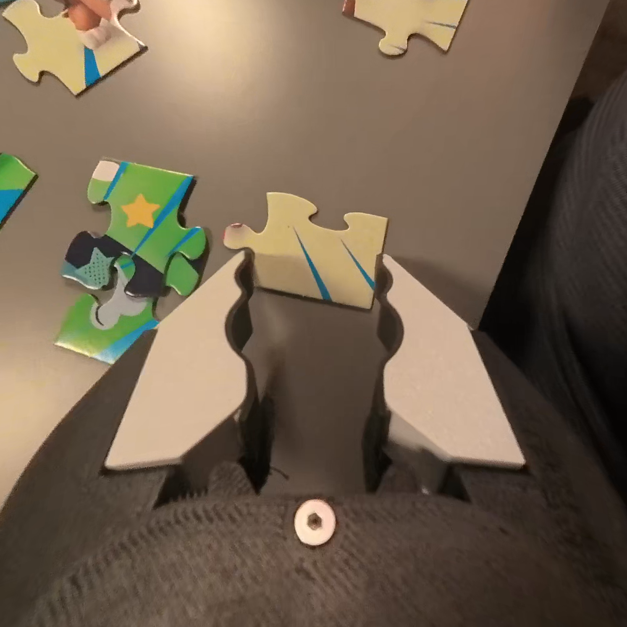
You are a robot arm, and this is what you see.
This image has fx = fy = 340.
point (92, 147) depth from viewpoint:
6.1 inches
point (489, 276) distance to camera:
6.1 inches
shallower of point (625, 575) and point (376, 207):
Point (625, 575)
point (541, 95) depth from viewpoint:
6.4 inches
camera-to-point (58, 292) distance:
5.9 inches
